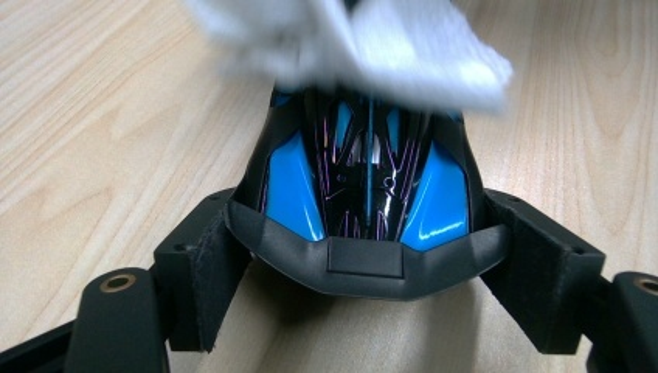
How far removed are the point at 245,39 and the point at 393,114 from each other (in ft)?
0.143

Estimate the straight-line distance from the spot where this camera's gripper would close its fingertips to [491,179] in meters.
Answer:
0.053

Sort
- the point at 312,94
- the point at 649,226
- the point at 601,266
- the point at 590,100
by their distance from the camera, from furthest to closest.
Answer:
the point at 590,100, the point at 649,226, the point at 312,94, the point at 601,266

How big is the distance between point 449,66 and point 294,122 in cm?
3.8

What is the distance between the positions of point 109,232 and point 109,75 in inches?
2.96

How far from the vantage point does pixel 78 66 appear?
0.148 meters

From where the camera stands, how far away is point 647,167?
0.128 m

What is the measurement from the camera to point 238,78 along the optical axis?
146 mm

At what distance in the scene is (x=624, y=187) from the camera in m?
0.124

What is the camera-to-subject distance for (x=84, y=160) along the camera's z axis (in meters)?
0.125

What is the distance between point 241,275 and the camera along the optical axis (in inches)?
3.91

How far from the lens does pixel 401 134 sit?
0.272ft

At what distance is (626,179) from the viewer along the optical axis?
4.94 inches

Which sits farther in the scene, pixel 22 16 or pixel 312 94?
pixel 22 16

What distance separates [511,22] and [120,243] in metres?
0.198

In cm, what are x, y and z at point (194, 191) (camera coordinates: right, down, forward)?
(-4.8, 0.2, 12.0)

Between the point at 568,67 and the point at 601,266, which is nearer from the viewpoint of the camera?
the point at 601,266

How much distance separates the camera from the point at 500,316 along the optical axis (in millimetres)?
102

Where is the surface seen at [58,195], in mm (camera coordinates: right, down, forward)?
(-96, 3, 118)

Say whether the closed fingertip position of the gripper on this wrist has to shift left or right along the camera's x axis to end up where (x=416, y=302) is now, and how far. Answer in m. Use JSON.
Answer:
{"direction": "right", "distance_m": 0.017}

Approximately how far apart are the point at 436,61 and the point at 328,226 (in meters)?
0.043

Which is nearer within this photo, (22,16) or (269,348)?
(269,348)

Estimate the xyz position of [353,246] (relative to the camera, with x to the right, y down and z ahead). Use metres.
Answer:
(0.005, 0.012, 0.067)

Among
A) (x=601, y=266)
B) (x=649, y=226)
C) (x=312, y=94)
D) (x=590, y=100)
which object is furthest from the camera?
(x=590, y=100)

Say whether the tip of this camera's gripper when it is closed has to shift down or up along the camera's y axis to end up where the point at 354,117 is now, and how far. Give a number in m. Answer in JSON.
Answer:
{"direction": "up", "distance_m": 0.025}

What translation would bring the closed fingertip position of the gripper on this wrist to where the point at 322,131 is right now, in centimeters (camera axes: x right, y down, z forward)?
(-1.1, -2.1, -2.9)

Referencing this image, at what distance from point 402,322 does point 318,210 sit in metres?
0.049
